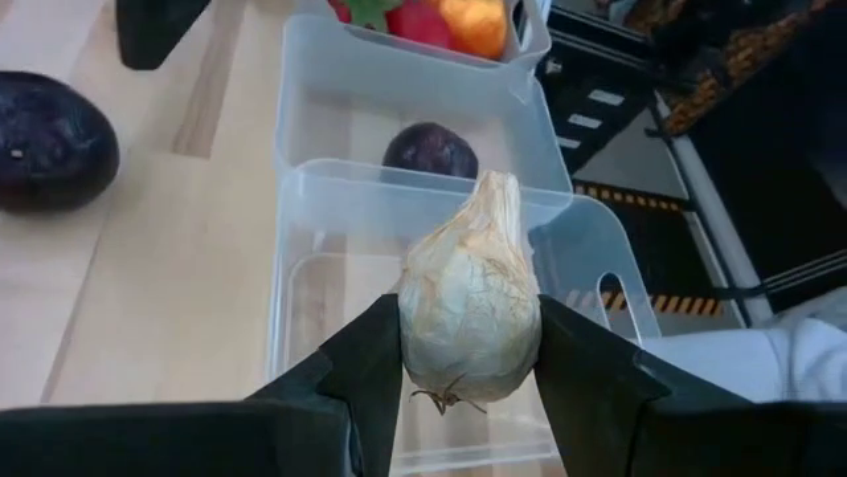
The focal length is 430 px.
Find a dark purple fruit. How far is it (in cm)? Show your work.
Pixel: (57, 133)
Endpoints: (59, 82), (59, 210)
Apparent size = 210 - 82 = 128 px
True size ~ 6.0 cm
Depth = focal length * true size / apparent size = 430 * 6.0 / 128 = 20.2 cm
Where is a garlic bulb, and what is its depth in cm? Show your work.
Pixel: (466, 285)
Endpoints: (455, 217), (481, 402)
Apparent size = sqrt((481 - 455)**2 + (402 - 217)**2) = 187 px
True size ~ 4.5 cm
Depth = focal length * true size / apparent size = 430 * 4.5 / 187 = 10.3 cm
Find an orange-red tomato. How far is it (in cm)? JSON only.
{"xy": [474, 24], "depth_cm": 33.8}
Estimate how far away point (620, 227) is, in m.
0.25
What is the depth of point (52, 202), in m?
0.20
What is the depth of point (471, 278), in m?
0.10
